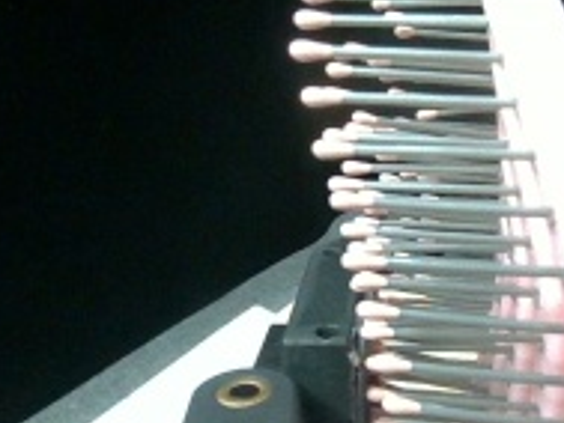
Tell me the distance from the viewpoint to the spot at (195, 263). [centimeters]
136.1

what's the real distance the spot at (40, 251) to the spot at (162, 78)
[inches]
14.2

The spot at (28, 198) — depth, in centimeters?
112.9

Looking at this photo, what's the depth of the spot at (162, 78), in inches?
47.5

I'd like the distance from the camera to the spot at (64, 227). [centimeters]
117.8

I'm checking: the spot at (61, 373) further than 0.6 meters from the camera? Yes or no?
Yes.

